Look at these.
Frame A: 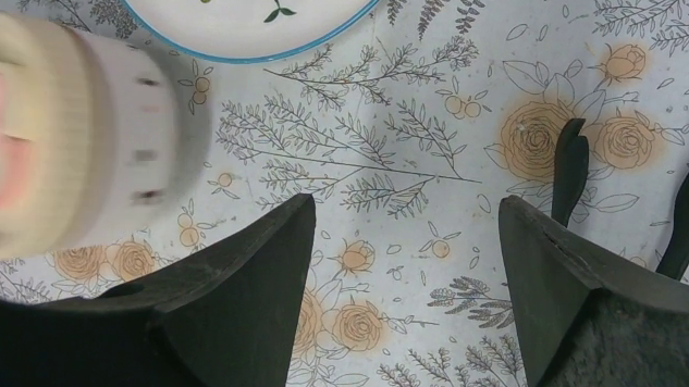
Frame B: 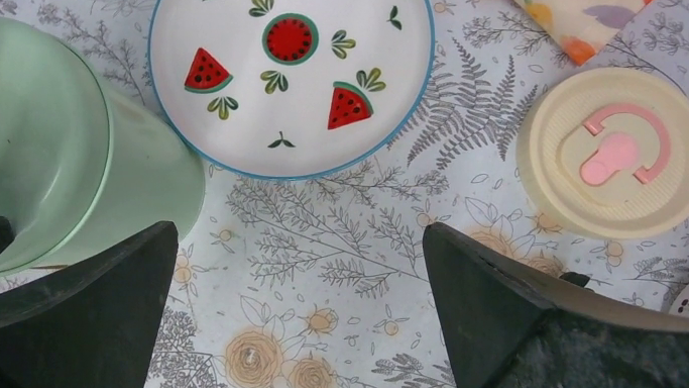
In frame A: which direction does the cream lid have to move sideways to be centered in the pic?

Right

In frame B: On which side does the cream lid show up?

Right

